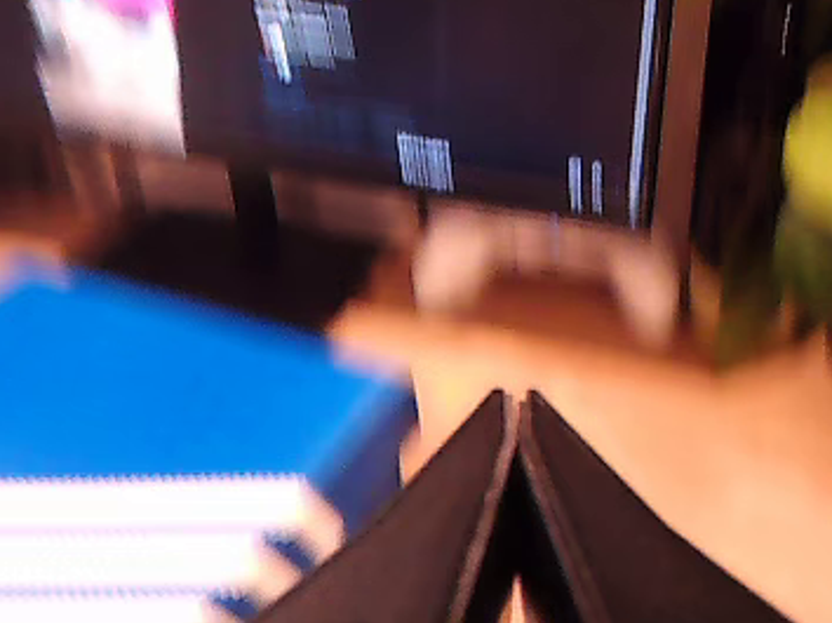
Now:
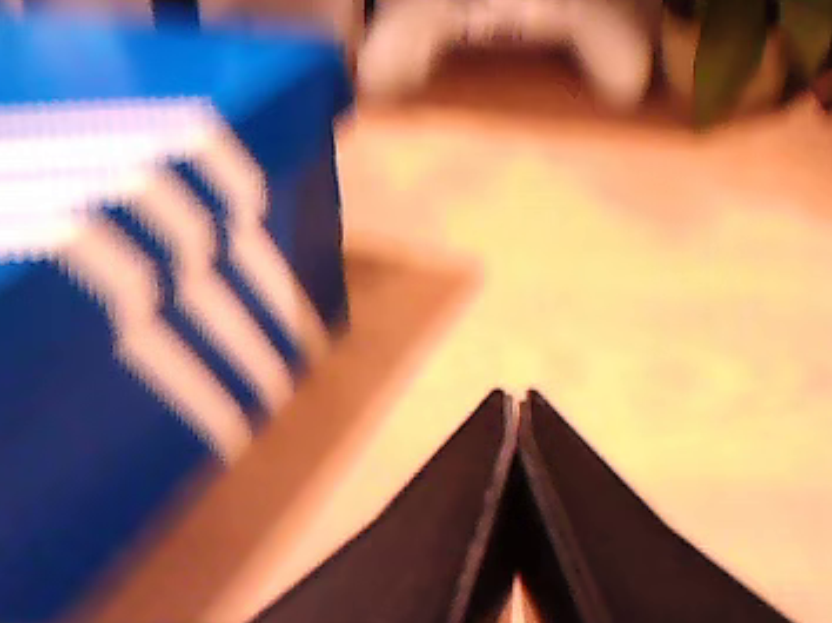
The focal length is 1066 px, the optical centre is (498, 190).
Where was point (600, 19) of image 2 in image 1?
[634, 254]
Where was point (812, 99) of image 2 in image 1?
[824, 345]
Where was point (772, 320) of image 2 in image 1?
hidden
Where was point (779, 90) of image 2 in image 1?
[795, 325]
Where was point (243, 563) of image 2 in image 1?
out of view
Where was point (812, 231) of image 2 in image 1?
[811, 507]
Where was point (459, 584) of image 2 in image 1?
on the gripper
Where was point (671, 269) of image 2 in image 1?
hidden
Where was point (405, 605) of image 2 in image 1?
on the gripper
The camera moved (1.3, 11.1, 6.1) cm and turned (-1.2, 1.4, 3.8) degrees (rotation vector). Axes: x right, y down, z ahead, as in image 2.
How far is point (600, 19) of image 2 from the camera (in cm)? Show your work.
In image 1: (634, 254)
Lens distortion: small
Without the rotation = (634, 254) rotated by (1.2, -1.4, -3.8) degrees = (611, 223)
Shift in y = 223 - 19 = 204 px
Pixels from centre = 223 - 190 = 33 px
Depth = (focal length × move down - pixels from centre × move ahead) / shift = (1066 × 11.1 - 33 × 6.1) / 204 = (11832.6 - 201.3) / 204 = 11631.3 / 204 = 57.0 cm
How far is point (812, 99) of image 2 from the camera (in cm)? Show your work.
In image 1: (824, 345)
Lens distortion: small
Without the rotation = (824, 345) rotated by (1.2, -1.4, -3.8) degrees = (804, 300)
Shift in y = 300 - 99 = 201 px
Pixels from centre = 300 - 190 = 110 px
Depth = (focal length × move down - pixels from centre × move ahead) / shift = (1066 × 11.1 - 110 × 6.1) / 201 = (11832.6 - 671) / 201 = 11161.6 / 201 = 55.5 cm
